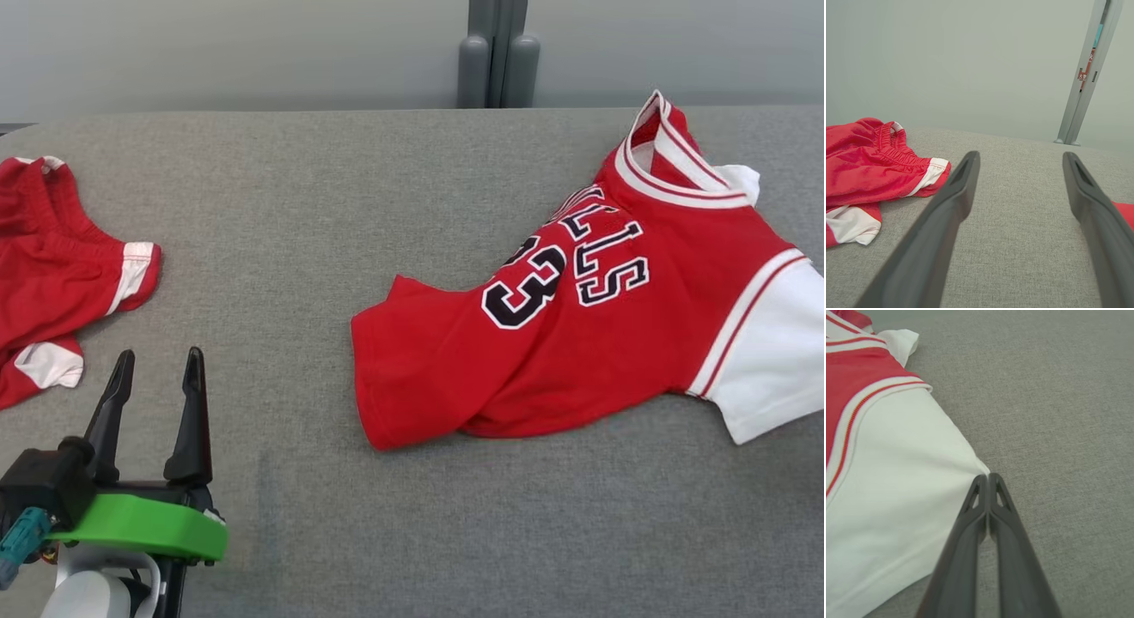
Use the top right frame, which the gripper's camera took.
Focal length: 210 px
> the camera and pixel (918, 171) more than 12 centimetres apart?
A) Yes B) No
A
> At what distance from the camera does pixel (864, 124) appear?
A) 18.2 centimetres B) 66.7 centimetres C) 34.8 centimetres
C
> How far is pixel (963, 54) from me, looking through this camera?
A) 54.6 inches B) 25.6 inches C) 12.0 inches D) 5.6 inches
B
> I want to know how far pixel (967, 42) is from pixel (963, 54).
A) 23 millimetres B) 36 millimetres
B
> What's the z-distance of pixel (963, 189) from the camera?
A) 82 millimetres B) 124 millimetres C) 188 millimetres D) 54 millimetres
A
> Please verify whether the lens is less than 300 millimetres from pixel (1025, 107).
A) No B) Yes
A
